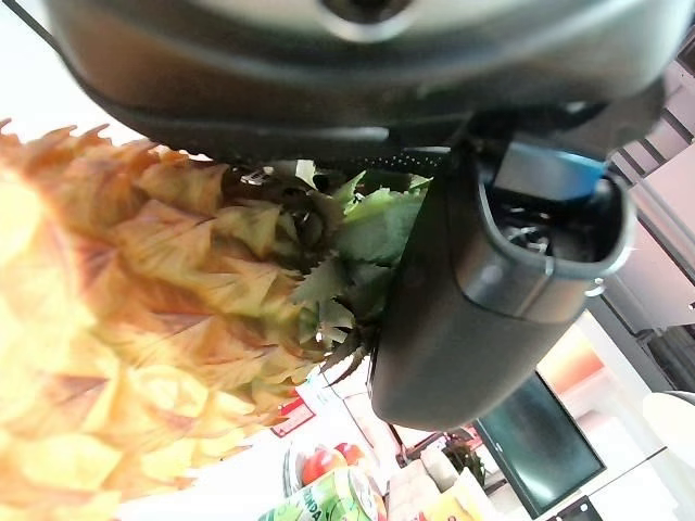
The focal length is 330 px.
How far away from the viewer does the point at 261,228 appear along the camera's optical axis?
0.077 metres

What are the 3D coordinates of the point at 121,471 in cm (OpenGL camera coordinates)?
(-5.5, -4.5, -7.4)

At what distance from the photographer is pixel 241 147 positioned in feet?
0.199

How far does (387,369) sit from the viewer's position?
76 millimetres

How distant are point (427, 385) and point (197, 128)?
6.6cm

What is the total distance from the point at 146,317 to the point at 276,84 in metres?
0.055

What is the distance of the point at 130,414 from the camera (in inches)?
2.85

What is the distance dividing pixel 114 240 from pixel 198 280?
0.018m

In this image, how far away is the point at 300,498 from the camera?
29.7 centimetres

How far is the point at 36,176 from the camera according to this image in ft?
0.221

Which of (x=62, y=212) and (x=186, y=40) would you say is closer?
(x=186, y=40)

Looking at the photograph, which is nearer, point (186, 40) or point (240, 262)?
point (186, 40)

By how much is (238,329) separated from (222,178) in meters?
0.036

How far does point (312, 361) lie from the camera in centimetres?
8.5

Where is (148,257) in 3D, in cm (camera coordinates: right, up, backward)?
(-4.6, 0.3, -7.1)

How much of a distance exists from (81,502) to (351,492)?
0.822ft

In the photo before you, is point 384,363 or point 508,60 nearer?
point 508,60

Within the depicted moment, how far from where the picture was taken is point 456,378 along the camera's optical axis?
0.067 metres

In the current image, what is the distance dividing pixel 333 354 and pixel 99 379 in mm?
51

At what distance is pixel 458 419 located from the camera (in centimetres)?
7.7

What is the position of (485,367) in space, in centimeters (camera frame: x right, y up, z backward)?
(2.3, -1.8, -6.3)
